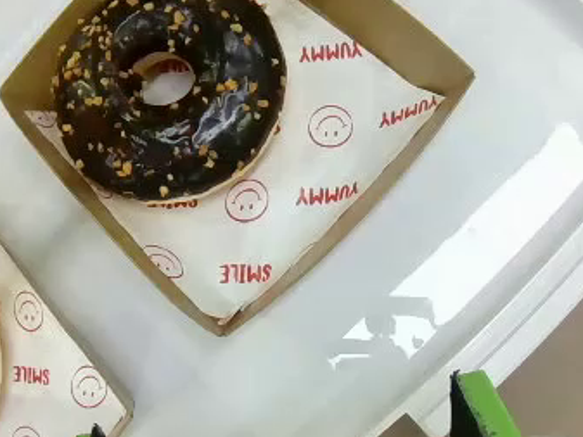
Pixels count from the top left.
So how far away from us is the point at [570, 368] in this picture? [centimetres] It's 23.5 cm away.
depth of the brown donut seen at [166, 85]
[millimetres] The brown donut seen at [166, 85] sits about 245 mm away.
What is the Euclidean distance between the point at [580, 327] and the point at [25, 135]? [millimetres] It comes to 253 mm.
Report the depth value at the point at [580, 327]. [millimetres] Its depth is about 237 mm.
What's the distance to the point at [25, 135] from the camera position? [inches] About 10.3 in.
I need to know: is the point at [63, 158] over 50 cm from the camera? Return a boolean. False
